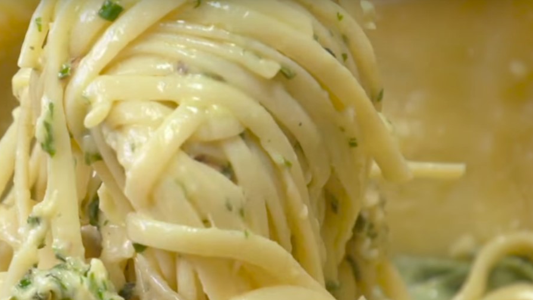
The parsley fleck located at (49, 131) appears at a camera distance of 24.7 centimetres.
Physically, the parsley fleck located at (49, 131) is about 1.0 centimetres in length.
